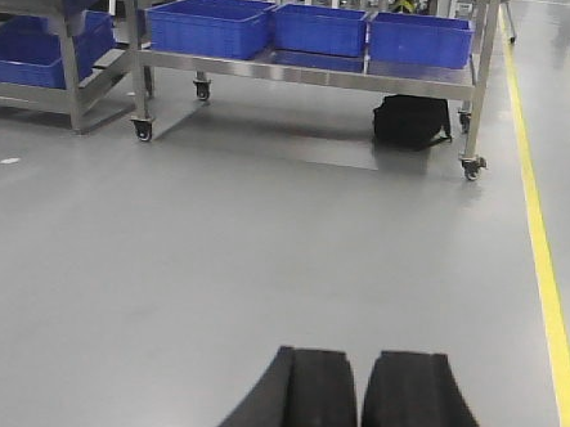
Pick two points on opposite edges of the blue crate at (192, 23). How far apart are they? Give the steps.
Actual span ≈ 50.8 cm
Opposite edges: (149, 19), (269, 32)
Span in pixels = sqrt((269 - 149)^2 + (32 - 19)^2) = 121 px
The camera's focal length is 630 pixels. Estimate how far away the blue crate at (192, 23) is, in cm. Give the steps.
Distance from the camera = focal length * actual span / span in pixels = 630 * 50.8 / 121 = 264.5 cm
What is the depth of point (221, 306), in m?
1.694
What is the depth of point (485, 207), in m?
2.376
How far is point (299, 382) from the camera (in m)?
0.108
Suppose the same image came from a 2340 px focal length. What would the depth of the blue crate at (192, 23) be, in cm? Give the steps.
Distance from the camera = focal length * actual span / span in pixels = 2340 * 50.8 / 121 = 982.4 cm
